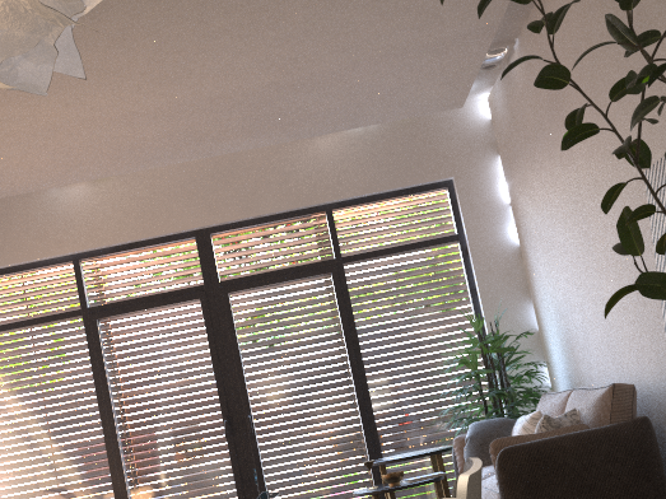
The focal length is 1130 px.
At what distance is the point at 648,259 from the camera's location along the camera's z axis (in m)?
6.43

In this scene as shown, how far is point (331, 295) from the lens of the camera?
10007mm

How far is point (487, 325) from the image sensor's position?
9801mm

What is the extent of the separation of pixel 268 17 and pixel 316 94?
1.80 m

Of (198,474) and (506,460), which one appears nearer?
(506,460)

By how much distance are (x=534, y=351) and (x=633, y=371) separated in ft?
8.63

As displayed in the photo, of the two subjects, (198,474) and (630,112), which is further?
(198,474)

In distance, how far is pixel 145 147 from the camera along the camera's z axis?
893cm

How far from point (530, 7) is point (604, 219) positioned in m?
1.70

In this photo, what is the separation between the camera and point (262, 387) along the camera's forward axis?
32.4 ft

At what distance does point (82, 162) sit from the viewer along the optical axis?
8.99 m

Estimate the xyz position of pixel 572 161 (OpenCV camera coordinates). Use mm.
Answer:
(1617, -595, 7661)

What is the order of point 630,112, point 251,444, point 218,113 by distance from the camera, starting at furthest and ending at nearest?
point 251,444
point 218,113
point 630,112

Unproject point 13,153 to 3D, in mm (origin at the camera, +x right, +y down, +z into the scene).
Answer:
(-2368, -710, 8370)

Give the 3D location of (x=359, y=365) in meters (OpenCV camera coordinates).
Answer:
(0.23, 1.02, 9.84)

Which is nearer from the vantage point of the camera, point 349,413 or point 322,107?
point 322,107

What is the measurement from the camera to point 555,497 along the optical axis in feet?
20.6

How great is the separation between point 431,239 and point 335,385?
60.6 inches

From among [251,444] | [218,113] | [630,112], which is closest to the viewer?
[630,112]

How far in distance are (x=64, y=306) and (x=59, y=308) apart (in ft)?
0.16

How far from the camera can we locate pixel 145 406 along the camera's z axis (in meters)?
9.85

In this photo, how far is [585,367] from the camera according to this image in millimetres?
8395

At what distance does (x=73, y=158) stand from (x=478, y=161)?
11.6ft
